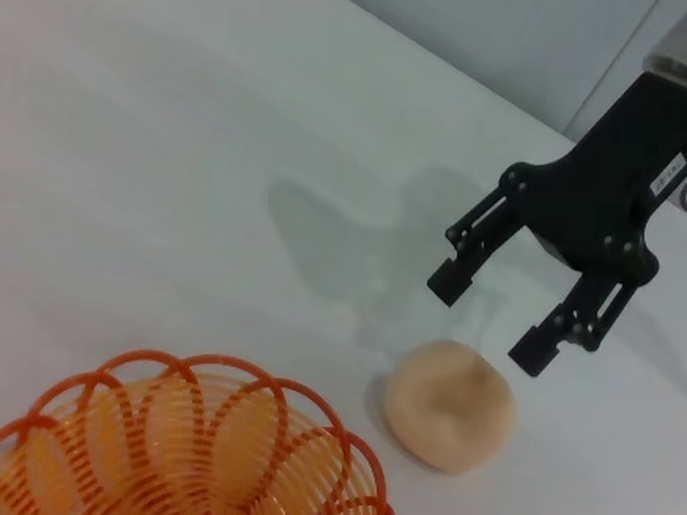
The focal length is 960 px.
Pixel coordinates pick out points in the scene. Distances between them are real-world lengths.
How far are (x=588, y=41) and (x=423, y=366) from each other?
477 mm

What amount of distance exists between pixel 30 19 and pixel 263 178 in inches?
6.85

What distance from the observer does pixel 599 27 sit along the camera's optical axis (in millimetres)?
826

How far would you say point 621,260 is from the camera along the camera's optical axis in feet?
1.343

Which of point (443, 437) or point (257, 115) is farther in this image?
point (257, 115)

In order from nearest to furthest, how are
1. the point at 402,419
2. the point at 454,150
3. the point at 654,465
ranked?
the point at 402,419 < the point at 654,465 < the point at 454,150

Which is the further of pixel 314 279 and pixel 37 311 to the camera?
pixel 314 279

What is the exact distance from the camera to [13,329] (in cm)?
39.9

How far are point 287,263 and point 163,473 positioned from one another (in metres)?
0.183

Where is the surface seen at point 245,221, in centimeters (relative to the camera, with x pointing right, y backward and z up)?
(-5.5, -53.5, 2.0)

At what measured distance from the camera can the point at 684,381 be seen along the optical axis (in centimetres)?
63.3

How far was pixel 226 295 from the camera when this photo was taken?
1.571 feet

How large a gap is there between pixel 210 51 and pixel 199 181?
6.48 inches

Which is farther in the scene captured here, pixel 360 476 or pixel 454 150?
pixel 454 150

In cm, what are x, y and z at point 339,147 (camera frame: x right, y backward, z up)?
(-0.3, -65.5, 7.6)

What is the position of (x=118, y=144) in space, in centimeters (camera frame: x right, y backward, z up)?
(-12.4, -53.3, 6.3)

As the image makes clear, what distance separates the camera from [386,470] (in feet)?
1.440

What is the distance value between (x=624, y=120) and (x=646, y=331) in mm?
272

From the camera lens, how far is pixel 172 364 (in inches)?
14.78

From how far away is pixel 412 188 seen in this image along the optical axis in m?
0.659

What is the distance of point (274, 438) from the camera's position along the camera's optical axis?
1.247 feet

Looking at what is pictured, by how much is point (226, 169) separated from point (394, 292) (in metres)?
0.123

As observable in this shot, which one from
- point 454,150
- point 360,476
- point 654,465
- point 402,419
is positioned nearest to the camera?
point 360,476
